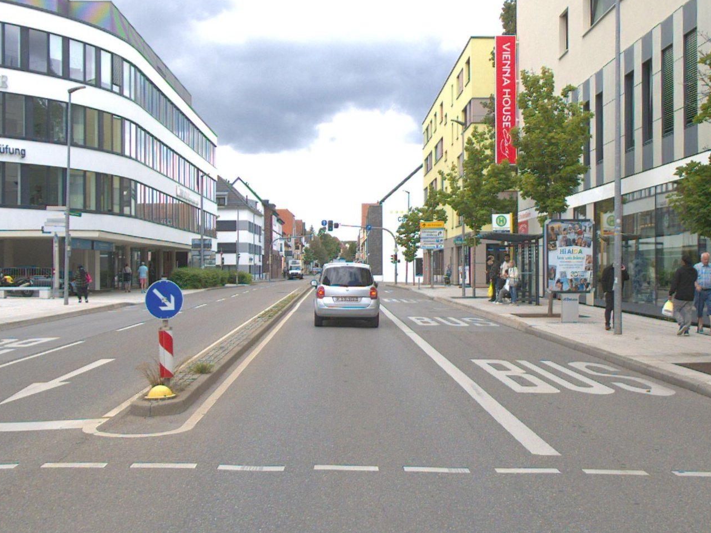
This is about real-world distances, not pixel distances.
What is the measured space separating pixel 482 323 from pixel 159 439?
17799 millimetres

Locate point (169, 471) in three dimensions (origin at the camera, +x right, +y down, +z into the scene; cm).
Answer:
(-137, 144, 666)

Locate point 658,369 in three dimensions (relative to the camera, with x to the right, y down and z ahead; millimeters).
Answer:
(4497, 1453, 13293)

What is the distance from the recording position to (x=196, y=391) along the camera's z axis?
32.7 ft

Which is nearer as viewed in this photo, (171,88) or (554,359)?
(554,359)

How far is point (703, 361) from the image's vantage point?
46.1 feet

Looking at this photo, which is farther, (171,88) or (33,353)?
(171,88)

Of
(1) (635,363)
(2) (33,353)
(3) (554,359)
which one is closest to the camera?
(1) (635,363)

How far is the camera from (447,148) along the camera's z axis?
73.1 meters

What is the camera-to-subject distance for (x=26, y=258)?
55299 millimetres

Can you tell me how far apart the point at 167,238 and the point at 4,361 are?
2195 inches

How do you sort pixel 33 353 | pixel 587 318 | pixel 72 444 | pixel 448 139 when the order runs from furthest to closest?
pixel 448 139 > pixel 587 318 > pixel 33 353 > pixel 72 444

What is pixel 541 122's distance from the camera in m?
25.6

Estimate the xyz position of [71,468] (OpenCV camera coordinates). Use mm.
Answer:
(-2136, 1443, 6812)

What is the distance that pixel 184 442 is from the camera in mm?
7785

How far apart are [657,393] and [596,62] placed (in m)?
21.1

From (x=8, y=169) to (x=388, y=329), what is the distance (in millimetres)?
39419

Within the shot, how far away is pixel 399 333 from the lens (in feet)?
67.8

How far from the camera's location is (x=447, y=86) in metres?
73.0

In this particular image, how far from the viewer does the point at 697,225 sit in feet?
44.1

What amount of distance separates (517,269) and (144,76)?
3926 centimetres

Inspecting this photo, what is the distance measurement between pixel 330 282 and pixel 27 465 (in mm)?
15328
